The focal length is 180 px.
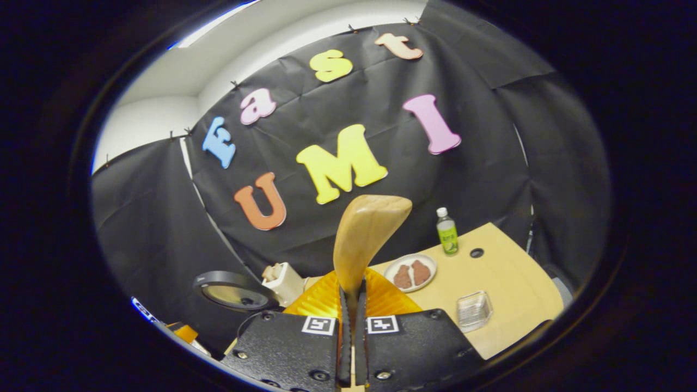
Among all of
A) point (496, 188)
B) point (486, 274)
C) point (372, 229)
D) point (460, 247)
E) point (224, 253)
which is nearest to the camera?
point (372, 229)

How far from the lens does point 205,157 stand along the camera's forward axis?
76.4 centimetres

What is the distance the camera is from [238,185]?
2.654 ft

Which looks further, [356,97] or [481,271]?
[356,97]

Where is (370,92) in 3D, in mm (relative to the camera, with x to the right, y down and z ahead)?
(95, -560, 663)

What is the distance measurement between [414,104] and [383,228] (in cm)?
78.5

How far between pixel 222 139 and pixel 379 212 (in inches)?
43.03

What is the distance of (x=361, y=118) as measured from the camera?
2.309 feet

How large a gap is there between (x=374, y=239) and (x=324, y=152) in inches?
28.92

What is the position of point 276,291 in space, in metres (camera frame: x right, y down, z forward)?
(-0.288, 0.412, 0.565)

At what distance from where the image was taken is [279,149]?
771 mm

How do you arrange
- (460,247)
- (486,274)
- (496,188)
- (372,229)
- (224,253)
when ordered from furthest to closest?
(224,253)
(496,188)
(460,247)
(486,274)
(372,229)

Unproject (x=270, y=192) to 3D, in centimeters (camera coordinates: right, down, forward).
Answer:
(-39.2, -4.0, 80.9)

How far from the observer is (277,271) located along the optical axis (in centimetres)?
65.3

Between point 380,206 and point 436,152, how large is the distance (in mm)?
726

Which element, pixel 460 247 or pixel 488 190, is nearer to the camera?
pixel 460 247

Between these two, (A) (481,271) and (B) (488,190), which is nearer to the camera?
(A) (481,271)

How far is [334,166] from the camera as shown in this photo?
771 millimetres

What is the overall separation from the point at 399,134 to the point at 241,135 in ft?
2.652

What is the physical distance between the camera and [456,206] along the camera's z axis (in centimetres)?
70.5

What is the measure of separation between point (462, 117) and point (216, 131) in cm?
133.7

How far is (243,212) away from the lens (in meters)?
0.835

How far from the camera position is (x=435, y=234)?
2.452 feet
